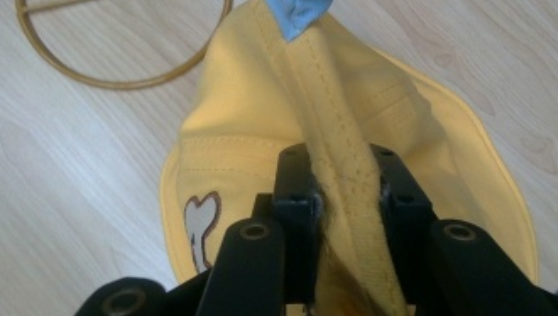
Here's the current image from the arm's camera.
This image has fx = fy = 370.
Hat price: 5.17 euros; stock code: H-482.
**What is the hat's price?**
5.17 euros

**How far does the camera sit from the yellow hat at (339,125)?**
About 94 millimetres.

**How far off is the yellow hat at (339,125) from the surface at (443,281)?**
About 46 millimetres.

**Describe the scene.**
A black gripper is pinching the fabric of a yellow hat above a pale wood-grain surface. The hat has a brown-outlined light patch on it, and there is a light blue piece at the top. Part of a thin, brownish-gold ring shows at the upper left.

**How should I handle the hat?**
Grip the soft fabric gently so the stitching isn't pulled or stretched.

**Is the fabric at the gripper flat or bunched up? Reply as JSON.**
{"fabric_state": "bunched up"}

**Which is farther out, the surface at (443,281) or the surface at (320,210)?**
The surface at (320,210).

